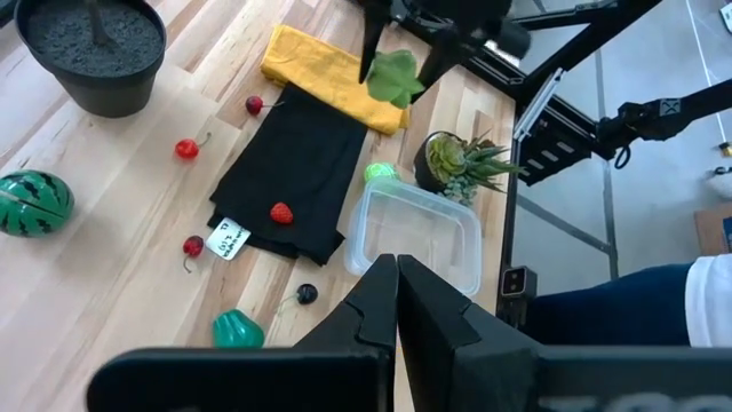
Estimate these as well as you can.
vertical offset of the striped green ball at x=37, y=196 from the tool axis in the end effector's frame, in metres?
down by 0.045 metres

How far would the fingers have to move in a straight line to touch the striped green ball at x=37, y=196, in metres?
roughly 0.376 metres

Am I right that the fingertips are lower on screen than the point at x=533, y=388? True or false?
false

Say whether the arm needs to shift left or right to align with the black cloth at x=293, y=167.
left

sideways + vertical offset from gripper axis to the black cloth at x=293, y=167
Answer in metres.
left by 0.113 metres and down by 0.063 metres

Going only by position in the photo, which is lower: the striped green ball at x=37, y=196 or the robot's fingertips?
the robot's fingertips

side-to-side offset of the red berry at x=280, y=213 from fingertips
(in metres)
left by 0.120 metres

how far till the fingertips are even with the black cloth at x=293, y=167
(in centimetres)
roughly 39.4 centimetres

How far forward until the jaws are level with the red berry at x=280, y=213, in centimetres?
roughly 33.2 centimetres

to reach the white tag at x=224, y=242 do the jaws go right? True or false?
false

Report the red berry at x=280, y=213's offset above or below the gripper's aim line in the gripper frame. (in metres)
down by 0.106 metres

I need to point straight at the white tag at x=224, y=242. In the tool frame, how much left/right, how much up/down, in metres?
left by 0.180 metres and down by 0.129 metres

